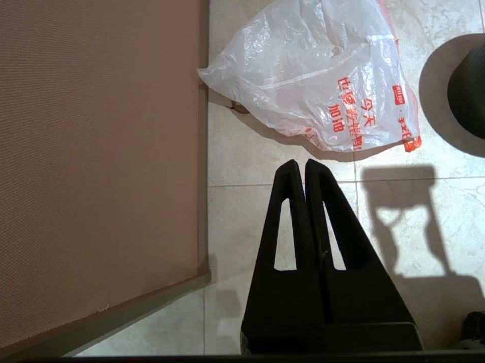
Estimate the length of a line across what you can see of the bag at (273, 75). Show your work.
Actual size ≈ 37.7 cm
Edges: (199, 75), (403, 75)
Apparent size = 403 − 199 = 204 px
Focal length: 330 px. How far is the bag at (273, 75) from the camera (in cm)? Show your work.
Depth = focal length × actual size / apparent size = 330 × 37.7 / 204 = 61.0 cm
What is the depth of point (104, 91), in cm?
34.9
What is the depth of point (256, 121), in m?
0.706
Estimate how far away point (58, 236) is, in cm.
28.3
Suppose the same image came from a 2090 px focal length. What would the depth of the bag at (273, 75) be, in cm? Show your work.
Depth = focal length × actual size / apparent size = 2090 × 37.7 / 204 = 386.2 cm
